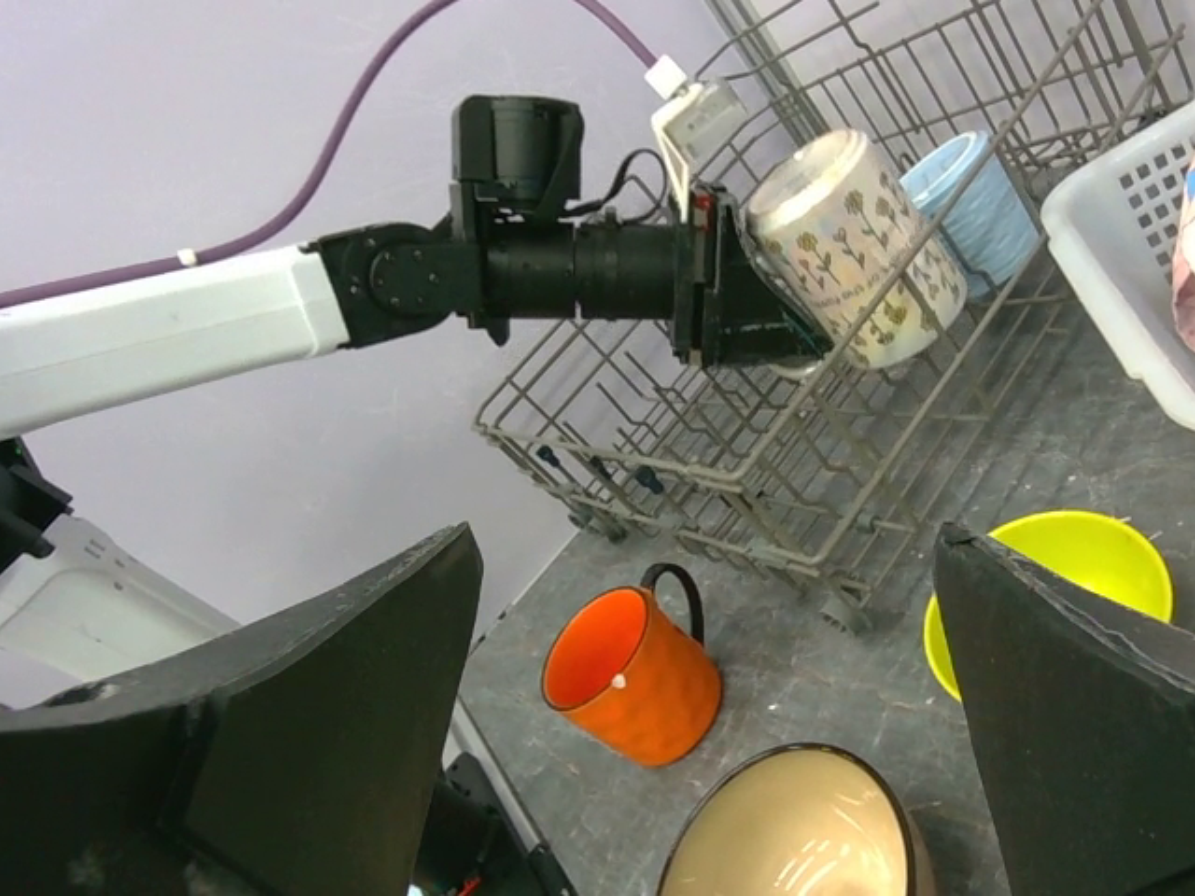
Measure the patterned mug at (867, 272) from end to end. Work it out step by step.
Actual size ≈ 14.2 cm
Edges: (786, 161), (923, 350)
Size in pixels = √((923 − 786)² + (350 − 161)²) = 233 px
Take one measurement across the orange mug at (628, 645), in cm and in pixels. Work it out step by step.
Actual size ≈ 11.0 cm
Edges: (578, 612), (718, 705)
Size in pixels = √((718 − 578)² + (705 − 612)²) = 168 px
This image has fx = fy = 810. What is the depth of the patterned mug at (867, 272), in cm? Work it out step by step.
Distance = focal length × actual size ÷ size in pixels = 810 × 14.2 ÷ 233 = 49.4 cm
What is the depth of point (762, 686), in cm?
51.5
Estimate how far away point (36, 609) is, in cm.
39.3
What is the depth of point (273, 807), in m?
0.080
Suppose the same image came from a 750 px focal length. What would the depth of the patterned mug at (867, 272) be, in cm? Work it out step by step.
Distance = focal length × actual size ÷ size in pixels = 750 × 14.2 ÷ 233 = 45.7 cm
